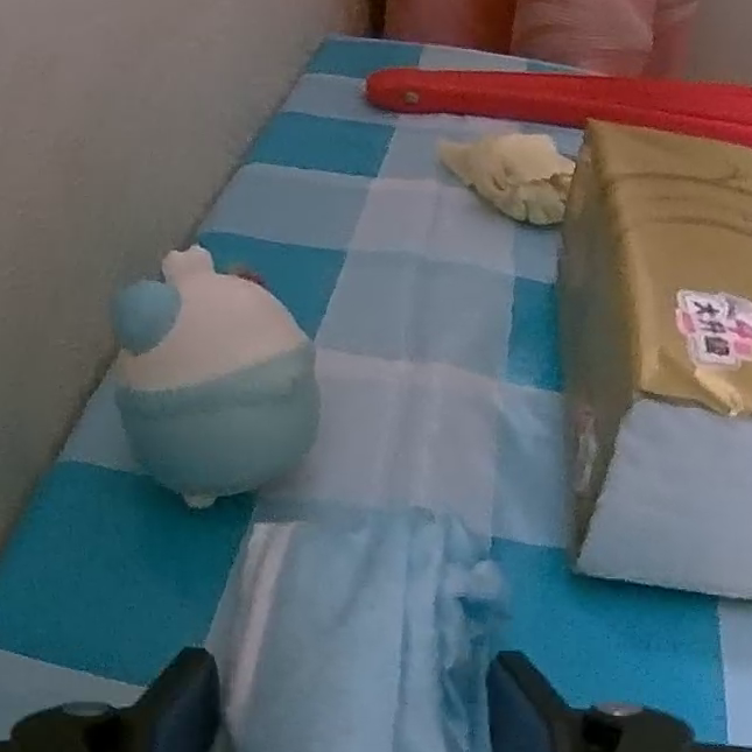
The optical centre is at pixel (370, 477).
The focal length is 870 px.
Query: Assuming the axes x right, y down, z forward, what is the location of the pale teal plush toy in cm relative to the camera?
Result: -2.8, -1.5, 17.7
